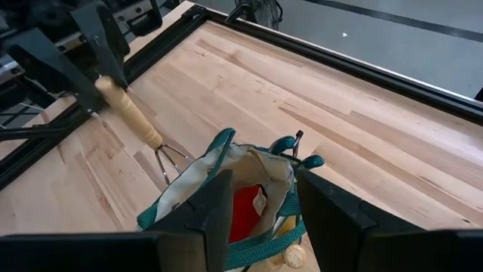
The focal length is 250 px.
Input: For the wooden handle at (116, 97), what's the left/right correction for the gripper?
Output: 12cm left
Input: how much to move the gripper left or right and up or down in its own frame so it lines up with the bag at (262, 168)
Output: 1cm right; 7cm down
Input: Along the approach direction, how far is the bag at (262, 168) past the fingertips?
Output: 14cm
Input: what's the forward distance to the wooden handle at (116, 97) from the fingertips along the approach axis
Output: 11cm
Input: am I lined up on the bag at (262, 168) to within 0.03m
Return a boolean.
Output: false
